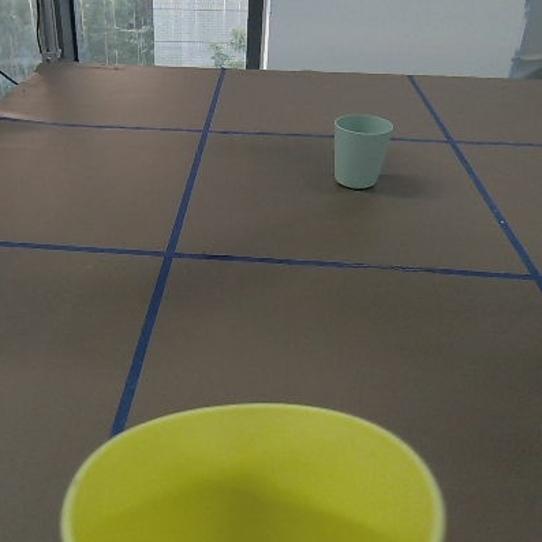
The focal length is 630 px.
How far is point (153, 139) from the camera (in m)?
1.011
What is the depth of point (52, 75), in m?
1.312
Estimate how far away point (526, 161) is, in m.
0.956
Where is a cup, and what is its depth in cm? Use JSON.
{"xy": [362, 135], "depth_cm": 82.2}
